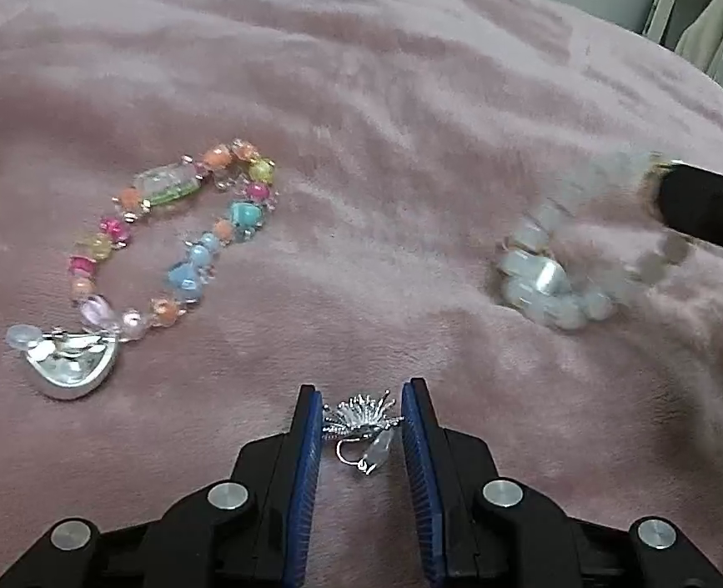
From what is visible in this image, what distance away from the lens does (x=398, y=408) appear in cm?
13.1

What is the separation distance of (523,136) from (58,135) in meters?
0.20

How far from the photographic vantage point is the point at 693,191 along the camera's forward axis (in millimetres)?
115

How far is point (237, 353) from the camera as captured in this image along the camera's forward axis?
132 millimetres

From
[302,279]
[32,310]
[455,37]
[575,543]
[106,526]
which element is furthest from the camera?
[455,37]

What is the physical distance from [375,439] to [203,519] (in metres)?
0.06

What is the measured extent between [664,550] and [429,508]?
4.0 centimetres

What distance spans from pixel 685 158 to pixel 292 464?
27.5 cm

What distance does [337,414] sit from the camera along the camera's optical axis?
4.97 inches

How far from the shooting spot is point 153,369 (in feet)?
0.40

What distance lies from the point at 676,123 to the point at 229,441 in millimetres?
344

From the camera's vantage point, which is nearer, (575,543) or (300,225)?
(575,543)

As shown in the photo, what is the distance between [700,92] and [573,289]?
354 millimetres

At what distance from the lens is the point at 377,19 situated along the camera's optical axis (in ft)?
0.82

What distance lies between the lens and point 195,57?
0.21 metres

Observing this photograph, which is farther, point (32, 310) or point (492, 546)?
point (32, 310)

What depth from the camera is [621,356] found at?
158 millimetres

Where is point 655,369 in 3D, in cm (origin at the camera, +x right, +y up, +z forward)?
(10.1, -2.7, 15.5)

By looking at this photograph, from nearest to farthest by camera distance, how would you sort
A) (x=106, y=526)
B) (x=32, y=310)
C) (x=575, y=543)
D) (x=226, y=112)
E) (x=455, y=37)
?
(x=575, y=543)
(x=106, y=526)
(x=32, y=310)
(x=226, y=112)
(x=455, y=37)

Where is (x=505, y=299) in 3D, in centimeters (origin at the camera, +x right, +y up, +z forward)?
(4.8, -0.2, 16.7)

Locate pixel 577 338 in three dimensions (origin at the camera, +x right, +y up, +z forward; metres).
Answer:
(0.072, -0.015, 0.161)

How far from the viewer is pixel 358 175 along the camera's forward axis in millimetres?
192
